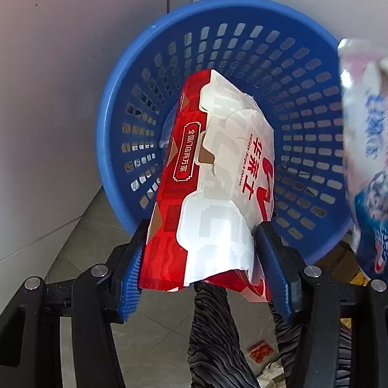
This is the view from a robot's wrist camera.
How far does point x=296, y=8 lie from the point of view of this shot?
6.3 in
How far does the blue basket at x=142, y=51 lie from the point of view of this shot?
5.7 in
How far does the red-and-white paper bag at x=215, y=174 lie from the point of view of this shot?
3.4 in
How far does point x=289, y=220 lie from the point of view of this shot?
10.2 in
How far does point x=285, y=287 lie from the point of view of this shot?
2.5 in
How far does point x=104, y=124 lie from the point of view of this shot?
5.9 in
